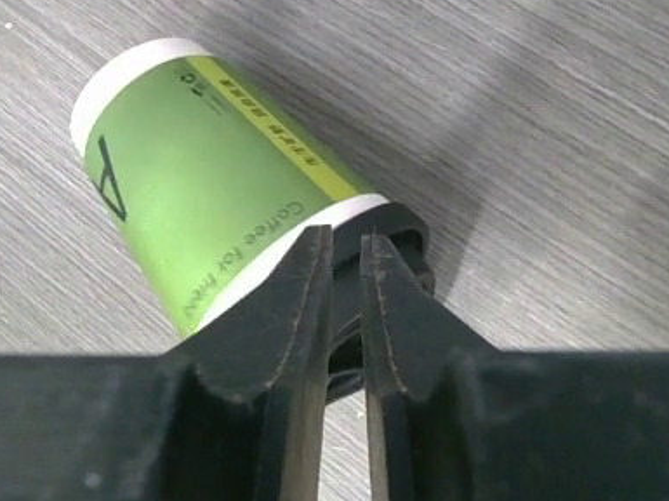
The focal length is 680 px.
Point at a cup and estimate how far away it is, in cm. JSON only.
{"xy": [211, 181], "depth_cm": 19.9}
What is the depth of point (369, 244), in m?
0.137
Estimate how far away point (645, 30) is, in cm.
22.1
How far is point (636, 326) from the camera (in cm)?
23.4
